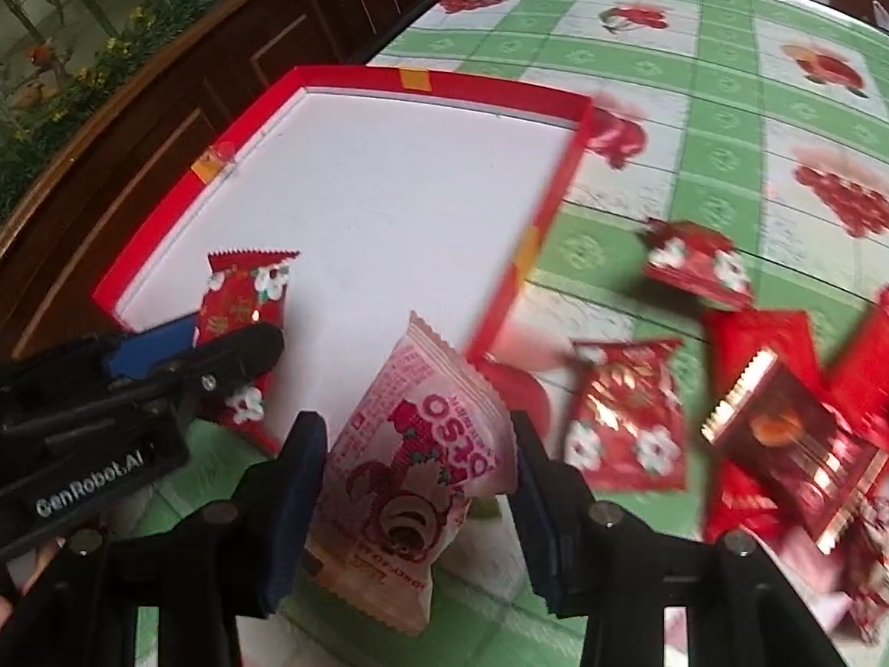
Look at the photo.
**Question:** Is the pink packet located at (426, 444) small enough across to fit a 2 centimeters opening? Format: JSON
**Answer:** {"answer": false}

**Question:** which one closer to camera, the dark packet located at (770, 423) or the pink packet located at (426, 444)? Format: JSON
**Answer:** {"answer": "pink packet"}

